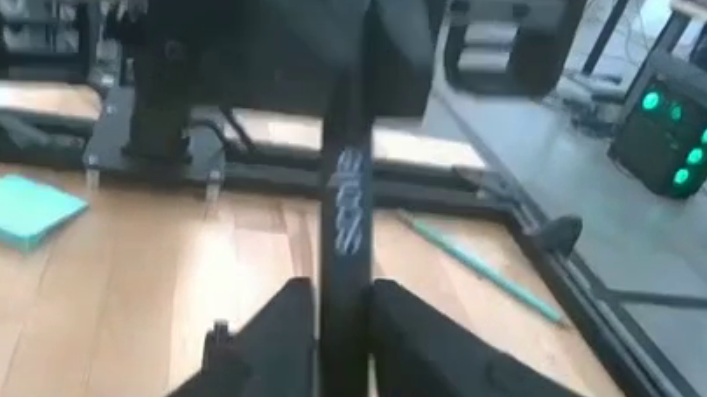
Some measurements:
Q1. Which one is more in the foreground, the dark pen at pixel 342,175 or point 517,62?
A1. the dark pen at pixel 342,175

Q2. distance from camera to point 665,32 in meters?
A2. 3.54 meters

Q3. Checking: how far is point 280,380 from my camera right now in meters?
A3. 0.06 meters

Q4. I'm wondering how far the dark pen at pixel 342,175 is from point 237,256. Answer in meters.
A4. 0.37 meters

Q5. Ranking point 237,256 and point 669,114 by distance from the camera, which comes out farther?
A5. point 669,114

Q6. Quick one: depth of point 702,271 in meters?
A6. 2.47 meters

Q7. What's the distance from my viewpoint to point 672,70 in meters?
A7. 3.28 meters

